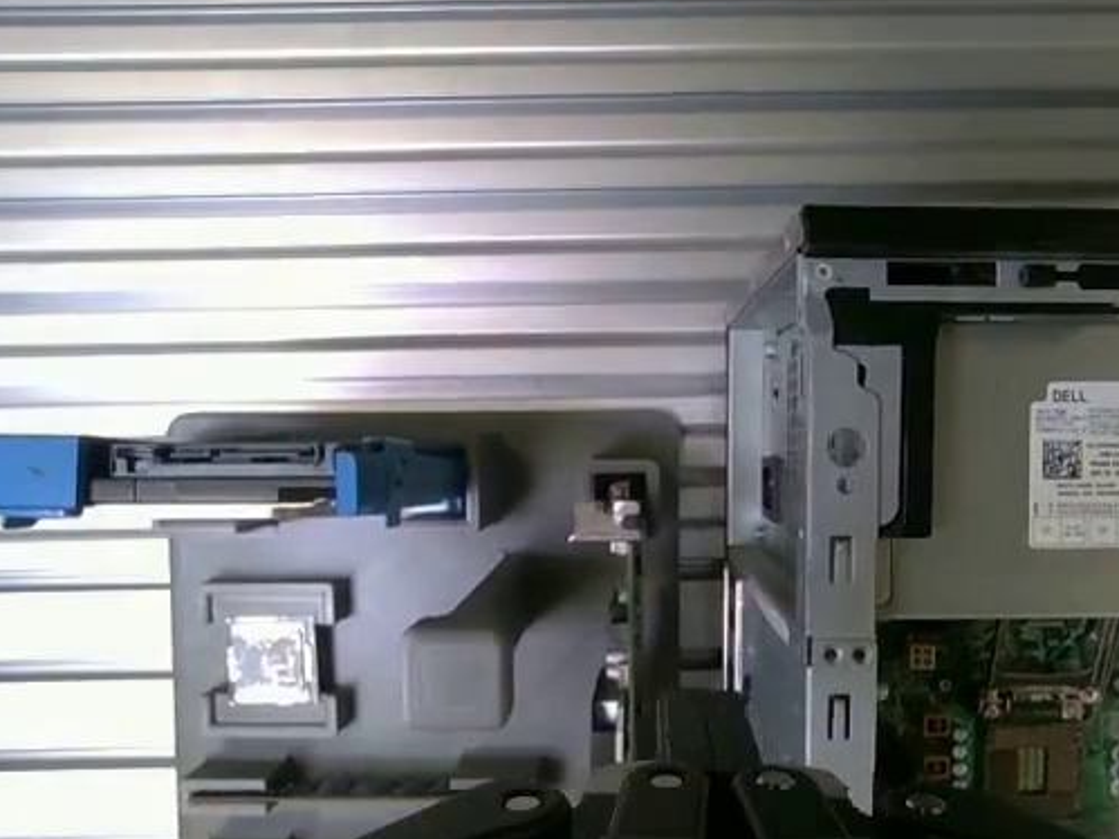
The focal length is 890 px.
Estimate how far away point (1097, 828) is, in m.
0.377
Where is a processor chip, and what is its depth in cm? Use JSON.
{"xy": [270, 647], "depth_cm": 36.3}
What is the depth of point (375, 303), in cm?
37.4
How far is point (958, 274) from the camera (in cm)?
21.3
